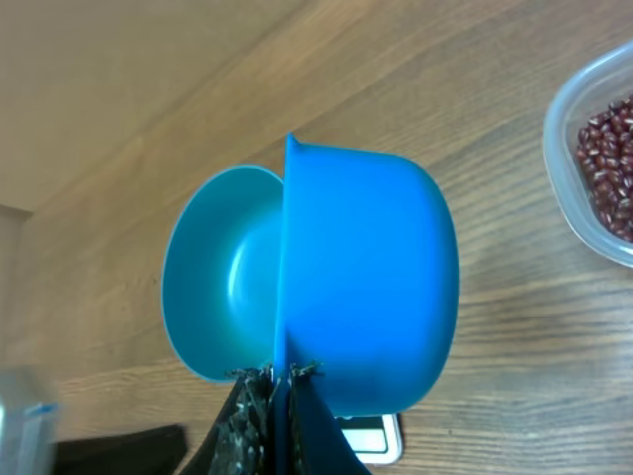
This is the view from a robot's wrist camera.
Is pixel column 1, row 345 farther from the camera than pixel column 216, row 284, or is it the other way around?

pixel column 1, row 345

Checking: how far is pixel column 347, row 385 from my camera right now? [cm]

9.9

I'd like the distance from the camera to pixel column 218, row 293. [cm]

39.7

